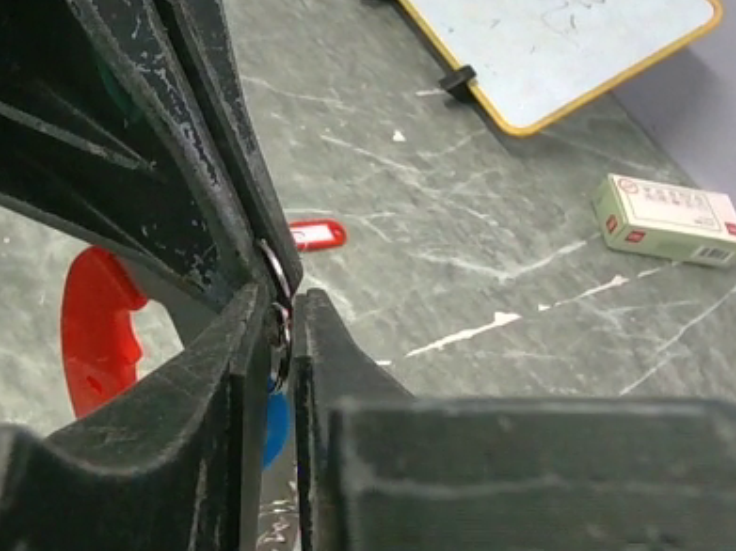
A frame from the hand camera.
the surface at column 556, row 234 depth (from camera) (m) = 0.603
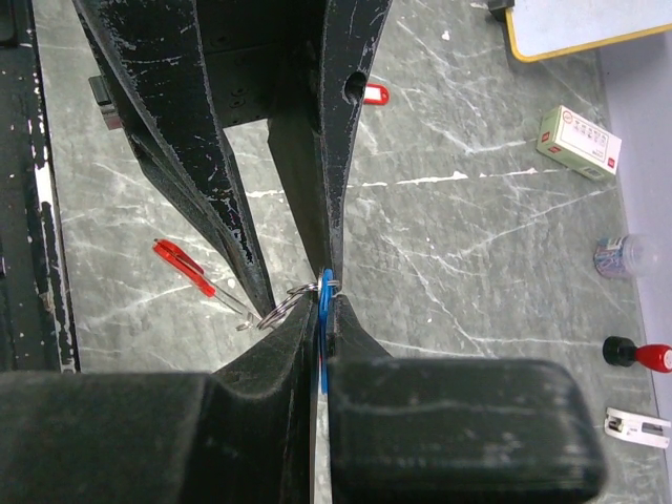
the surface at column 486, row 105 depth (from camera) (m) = 0.529
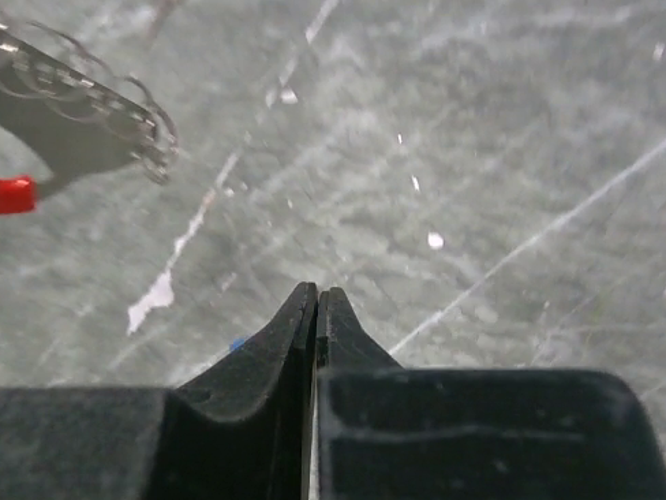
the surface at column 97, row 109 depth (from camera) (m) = 0.201
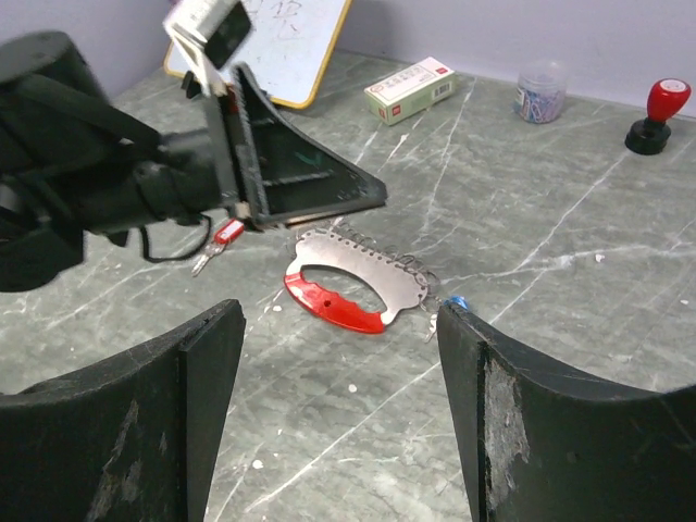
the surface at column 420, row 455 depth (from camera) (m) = 0.323
